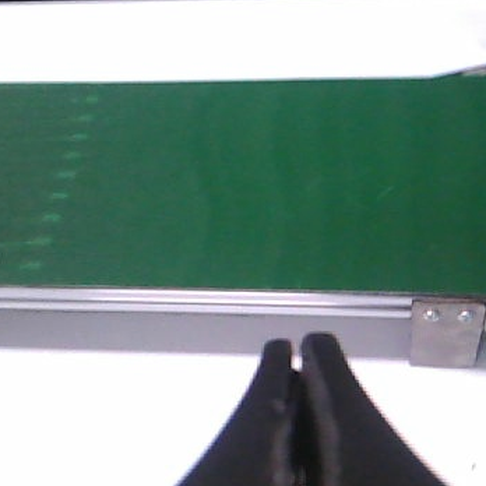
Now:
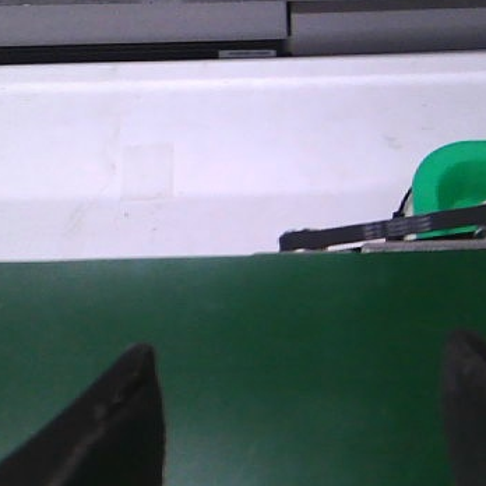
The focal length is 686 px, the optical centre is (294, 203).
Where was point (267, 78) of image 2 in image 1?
[382, 5]
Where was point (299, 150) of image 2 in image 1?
[409, 52]
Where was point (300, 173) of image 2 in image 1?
[410, 67]
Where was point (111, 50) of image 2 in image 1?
out of view
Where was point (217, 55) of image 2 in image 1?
out of view
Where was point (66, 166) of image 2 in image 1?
[227, 62]
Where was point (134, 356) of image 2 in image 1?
on the gripper
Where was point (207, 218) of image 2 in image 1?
hidden
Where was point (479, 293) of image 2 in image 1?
out of view
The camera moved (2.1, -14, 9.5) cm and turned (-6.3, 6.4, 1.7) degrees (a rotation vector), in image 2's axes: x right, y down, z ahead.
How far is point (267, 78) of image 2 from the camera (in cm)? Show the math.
Same point in image 1: (382, 5)
Lens distortion: small
With the camera's turn undone = (382, 5) rotated by (6.3, -6.4, -1.7) degrees = (300, -79)
Shift in y = -79 - 78 = -157 px
Pixels from centre = -79 - 203 = -282 px
Depth = (focal length * move down - pixels from centre * move ahead) / shift = (686 * (-14) - (-282) * 9.5) / (-157) = (-9604 - (-2679)) / (-157) = -6925 / (-157) = 44.1 cm
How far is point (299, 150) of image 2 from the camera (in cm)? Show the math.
Same point in image 1: (409, 52)
Lens distortion: small
With the camera's turn undone = (409, 52) rotated by (6.3, -6.4, -1.7) degrees = (328, -29)
Shift in y = -29 - 150 = -179 px
Pixels from centre = -29 - 203 = -232 px
Depth = (focal length * move down - pixels from centre * move ahead) / shift = (686 * (-14) - (-232) * 9.5) / (-179) = (-9604 - (-2204)) / (-179) = -7400 / (-179) = 41.3 cm
